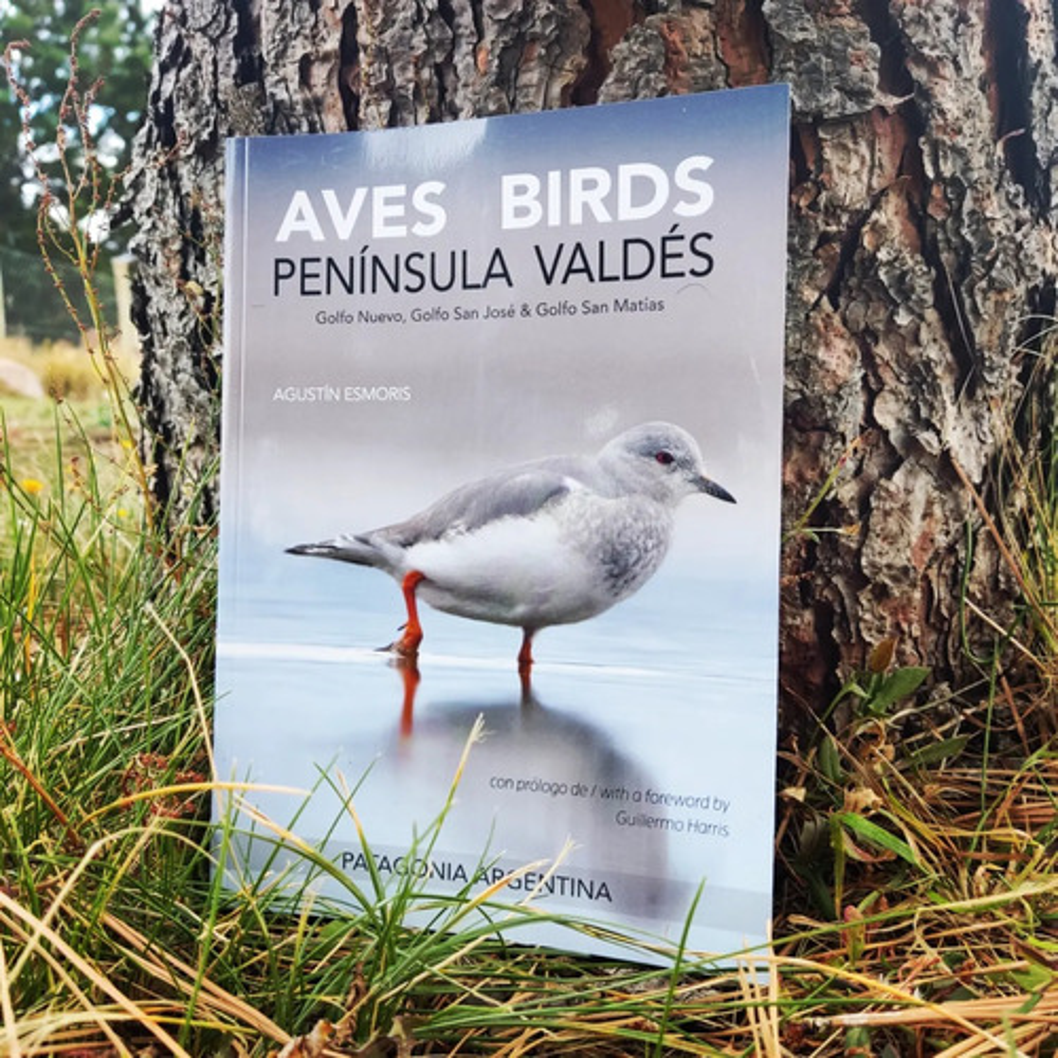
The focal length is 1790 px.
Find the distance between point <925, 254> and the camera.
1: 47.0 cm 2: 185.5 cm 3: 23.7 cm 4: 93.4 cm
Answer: 1
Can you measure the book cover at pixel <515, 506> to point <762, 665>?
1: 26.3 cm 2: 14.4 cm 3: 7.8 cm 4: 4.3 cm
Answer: 3
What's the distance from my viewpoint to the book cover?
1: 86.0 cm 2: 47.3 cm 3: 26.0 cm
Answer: 2
